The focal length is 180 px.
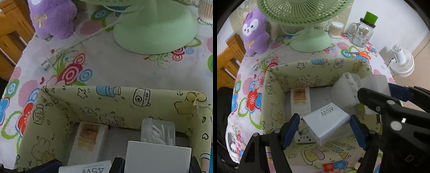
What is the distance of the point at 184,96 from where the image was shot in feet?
0.495

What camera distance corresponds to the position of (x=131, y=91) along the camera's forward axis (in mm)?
172

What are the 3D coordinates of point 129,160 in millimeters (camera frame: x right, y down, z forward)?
(12, 43, 100)

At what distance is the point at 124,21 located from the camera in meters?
0.365

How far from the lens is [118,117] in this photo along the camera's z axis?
21.4 cm

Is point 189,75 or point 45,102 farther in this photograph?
point 189,75

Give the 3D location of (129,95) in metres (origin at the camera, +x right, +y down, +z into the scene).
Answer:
(0.022, 0.009, 0.173)

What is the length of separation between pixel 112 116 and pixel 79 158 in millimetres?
74

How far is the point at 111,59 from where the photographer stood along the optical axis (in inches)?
13.53

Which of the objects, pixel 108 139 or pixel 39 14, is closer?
pixel 108 139

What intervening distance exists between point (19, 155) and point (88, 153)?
90mm

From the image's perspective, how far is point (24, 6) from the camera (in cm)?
46.5

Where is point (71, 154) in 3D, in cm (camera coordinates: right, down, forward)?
(-5.1, 9.0, 23.5)

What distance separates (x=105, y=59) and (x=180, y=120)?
0.680 feet

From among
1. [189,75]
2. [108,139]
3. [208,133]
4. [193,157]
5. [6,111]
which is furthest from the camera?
[6,111]

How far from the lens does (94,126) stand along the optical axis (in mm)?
242

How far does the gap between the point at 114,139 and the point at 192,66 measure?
0.176 m

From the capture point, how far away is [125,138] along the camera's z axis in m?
0.243

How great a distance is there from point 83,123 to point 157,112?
11.6 centimetres

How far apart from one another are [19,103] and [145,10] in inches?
12.60

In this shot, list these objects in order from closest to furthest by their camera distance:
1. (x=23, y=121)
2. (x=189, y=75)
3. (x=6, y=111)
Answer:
(x=189, y=75)
(x=23, y=121)
(x=6, y=111)

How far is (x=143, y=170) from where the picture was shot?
9.5 cm
